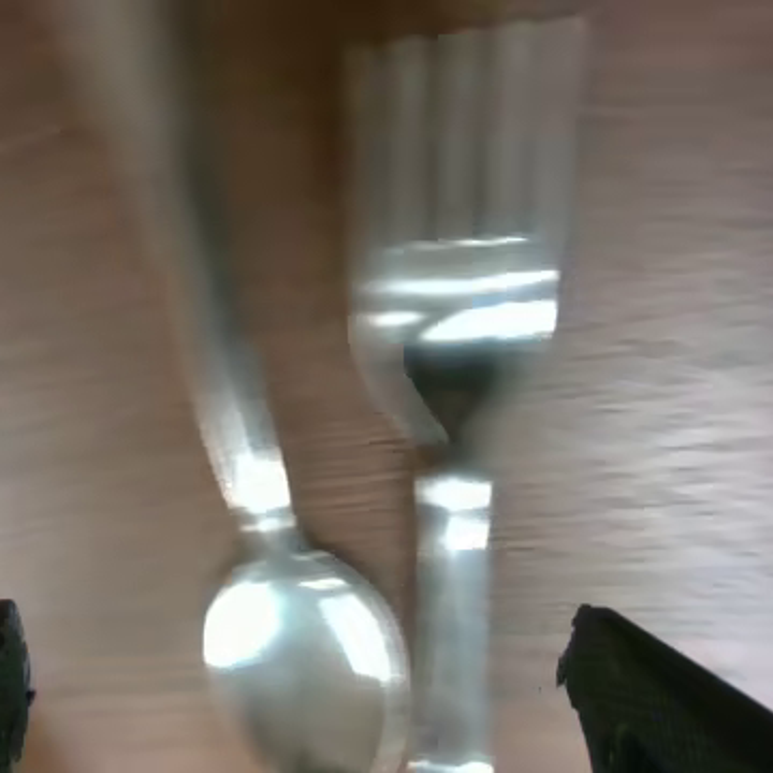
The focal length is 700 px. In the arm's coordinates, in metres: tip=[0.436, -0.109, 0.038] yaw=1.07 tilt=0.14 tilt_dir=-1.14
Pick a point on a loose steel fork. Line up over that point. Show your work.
Loose steel fork: at (462, 432)
Going straight down, the gripper lands at: (315, 440)
Error right in the picture ≈ 0.028 m
Error up in the picture ≈ 0.004 m
Picture right, in the arm's axes = (cos(yaw), sin(yaw)) = (cos(1.07), sin(1.07)) = (0.480, 0.877)
Picture up, in the arm's axes = (-sin(yaw), cos(yaw)) = (-0.877, 0.480)
Move = error right × picture right + error up × picture up = 0.028 × (0.480, 0.877) + 0.004 × (-0.877, 0.480) = (0.010, 0.026) m
Target = tip + move = (0.436, -0.109) + (0.010, 0.026) = (0.446, -0.083) m
Length of the move = √(0.010² + 0.026²) = 0.028 m
Lined up to begin with (within 0.02 m)? 0.028 ≥ 0.02, so no
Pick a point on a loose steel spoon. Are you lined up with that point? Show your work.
Loose steel spoon: at (282, 625)
Going straight down, the gripper lands at: (315, 440)
Error right in the picture ≈ -0.007 m
Error up in the picture ≈ -0.053 m
Picture right, in the arm's axes = (cos(yaw), sin(yaw)) = (cos(1.07), sin(1.07)) = (0.480, 0.877)
Picture up, in the arm's axes = (-sin(yaw), cos(yaw)) = (-0.877, 0.480)
Move = error right × picture right + error up × picture up = -0.007 × (0.480, 0.877) + (-0.053) × (-0.877, 0.480) = (0.043, -0.032) m
Target = tip + move = (0.436, -0.109) + (0.043, -0.032) = (0.479, -0.141) m
Length of the move = √(0.043² + (-0.032)²) = 0.054 m
Lined up (within 0.02 m)? 0.054 ≥ 0.02, so no
